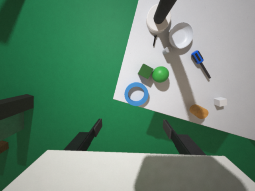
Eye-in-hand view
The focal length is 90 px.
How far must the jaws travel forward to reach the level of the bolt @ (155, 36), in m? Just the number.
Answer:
0.267
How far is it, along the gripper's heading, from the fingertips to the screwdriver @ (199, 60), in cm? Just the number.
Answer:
25.1
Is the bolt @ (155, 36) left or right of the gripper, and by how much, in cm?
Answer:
right by 9.0
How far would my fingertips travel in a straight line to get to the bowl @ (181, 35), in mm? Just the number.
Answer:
408
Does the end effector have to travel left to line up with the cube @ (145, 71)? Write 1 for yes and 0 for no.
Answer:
0
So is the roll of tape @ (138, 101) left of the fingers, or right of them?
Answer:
right
